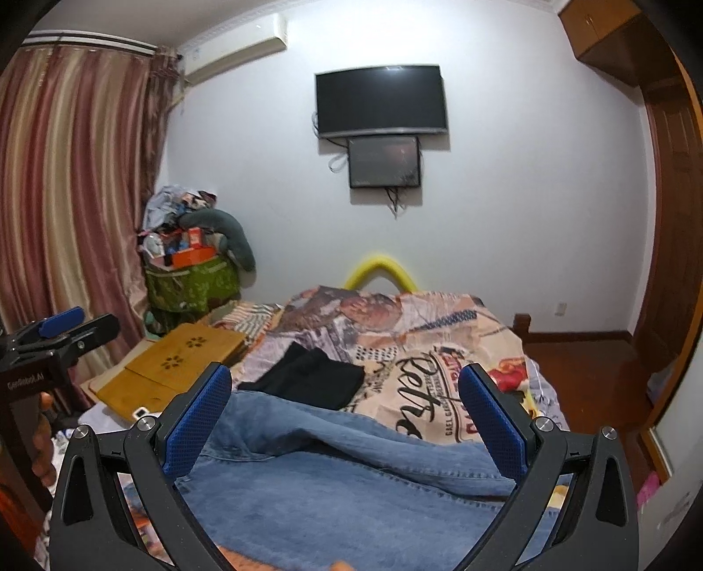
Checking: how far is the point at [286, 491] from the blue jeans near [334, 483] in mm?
That's roughly 65 mm.
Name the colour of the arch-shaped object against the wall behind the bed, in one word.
Yellow
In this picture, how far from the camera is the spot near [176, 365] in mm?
About 724 mm from the camera.
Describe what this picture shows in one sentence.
A gripper is held over clothing spread on a bed with a printed cover, in a bedroom with striped curtains, an air conditioner and a wall-mounted screen.
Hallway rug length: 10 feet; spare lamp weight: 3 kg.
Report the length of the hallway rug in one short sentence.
The hallway rug is 10 feet long.
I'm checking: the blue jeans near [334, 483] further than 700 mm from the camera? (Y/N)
N
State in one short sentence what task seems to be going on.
Someone seems to be using hand-held grippers to handle or fold clothes on a bed.
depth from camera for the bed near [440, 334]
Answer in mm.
720 mm.
